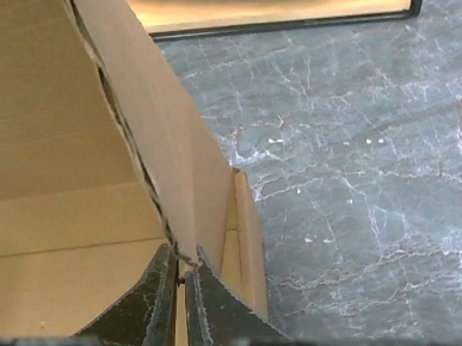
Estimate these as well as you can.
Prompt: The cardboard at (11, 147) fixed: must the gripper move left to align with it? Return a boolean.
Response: true

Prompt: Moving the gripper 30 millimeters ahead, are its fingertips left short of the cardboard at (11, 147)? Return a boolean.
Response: true

